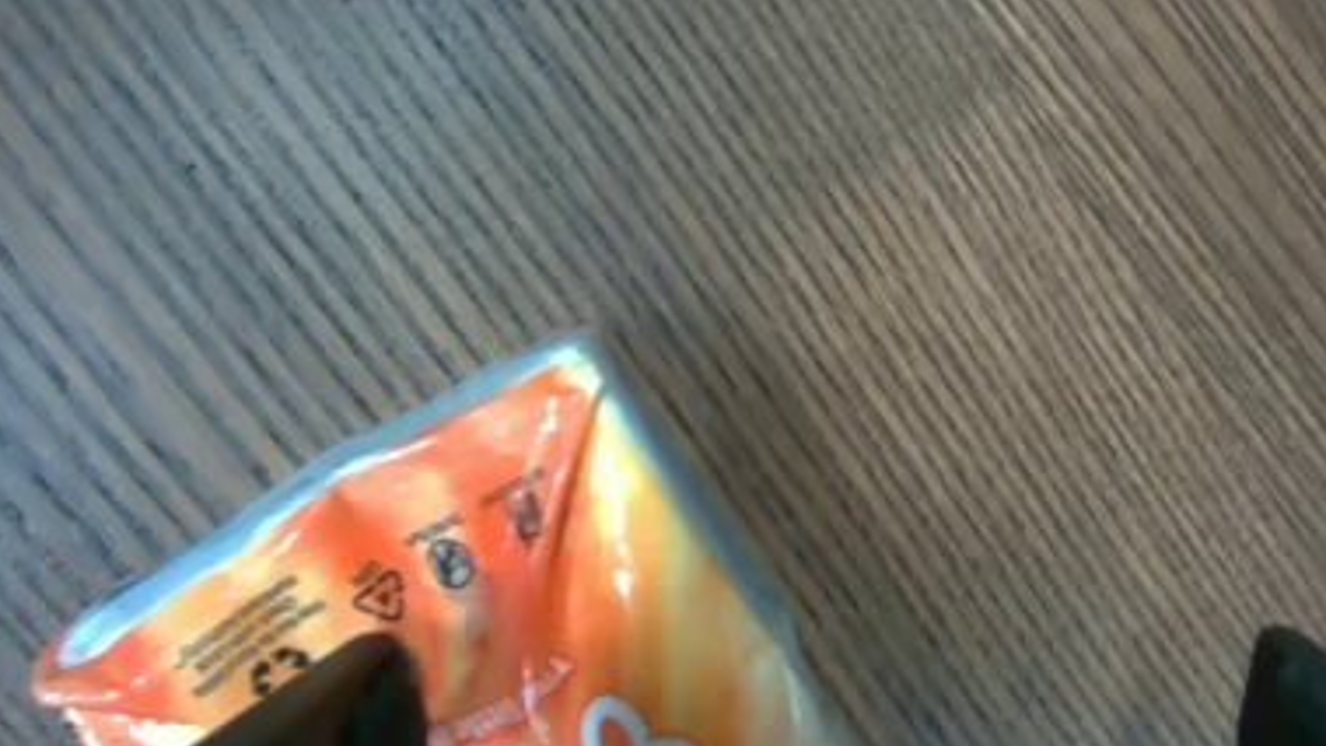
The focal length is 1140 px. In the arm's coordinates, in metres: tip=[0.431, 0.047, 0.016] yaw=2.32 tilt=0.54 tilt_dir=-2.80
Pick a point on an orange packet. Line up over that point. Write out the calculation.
Orange packet: pixel (586, 677)
Where the gripper would land: (817, 692)
Offset right in the image ≈ -0.019 m
Offset up in the image ≈ 0.003 m
Image right, in the arm's axes = (cos(yaw), sin(yaw)) = (cos(2.32), sin(2.32)) = (-0.681, 0.732)
Image up, in the arm's axes = (-sin(yaw), cos(yaw)) = (-0.732, -0.681)
Move = offset right × image right + offset up × image up = -0.019 × (-0.681, 0.732) + 0.003 × (-0.732, -0.681) = (0.011, -0.016) m
Target = tip + move = (0.431, 0.047) + (0.011, -0.016) = (0.442, 0.031) m
Length of the move = √(0.011² + (-0.016)²) = 0.019 m
Lined up before the move (within 0.02 m)? 0.019 < 0.02, so yes
